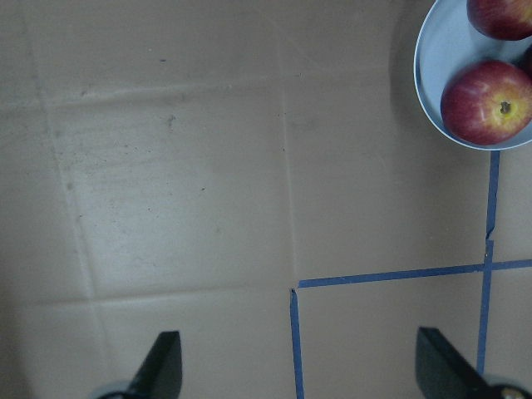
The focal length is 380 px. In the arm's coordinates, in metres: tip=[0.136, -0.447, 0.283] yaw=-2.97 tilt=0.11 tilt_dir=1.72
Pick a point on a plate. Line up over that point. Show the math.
Plate: pixel (450, 45)
Spot straight below the gripper: (279, 199)
Error right in the picture ≈ 0.176 m
Error up in the picture ≈ 0.162 m
Picture right, in the arm's axes = (cos(yaw), sin(yaw)) = (cos(-2.97), sin(-2.97)) = (-0.985, -0.171)
Picture up, in the arm's axes = (-sin(yaw), cos(yaw)) = (0.171, -0.985)
Move = error right × picture right + error up × picture up = 0.176 × (-0.985, -0.171) + 0.162 × (0.171, -0.985) = (-0.146, -0.190) m
New position = tip + move = (0.136, -0.447) + (-0.146, -0.190) = (-0.010, -0.637) m
Length of the move = √((-0.146)² + (-0.190)²) = 0.240 m
Already lined up (within 0.02 m)? 0.240 ≥ 0.02, so no
